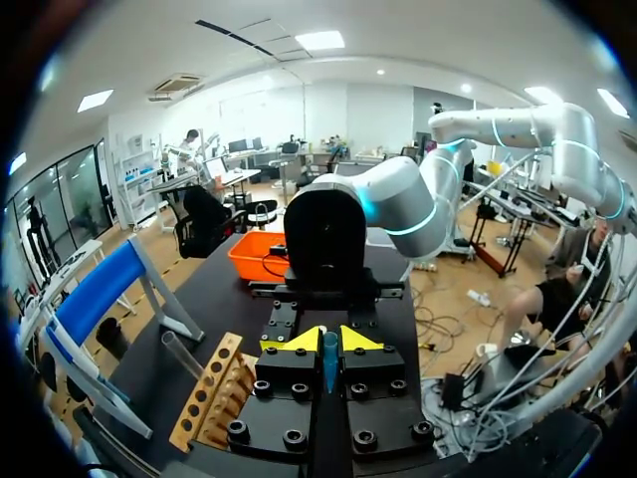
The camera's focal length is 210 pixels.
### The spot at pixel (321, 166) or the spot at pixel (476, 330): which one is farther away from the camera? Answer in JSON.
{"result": "spot at pixel (321, 166)"}

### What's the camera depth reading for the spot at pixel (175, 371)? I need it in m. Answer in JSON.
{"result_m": 0.31}

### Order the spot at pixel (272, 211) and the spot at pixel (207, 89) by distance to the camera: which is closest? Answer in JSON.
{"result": "spot at pixel (272, 211)"}

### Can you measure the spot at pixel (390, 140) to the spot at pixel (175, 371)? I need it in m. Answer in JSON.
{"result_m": 5.26}

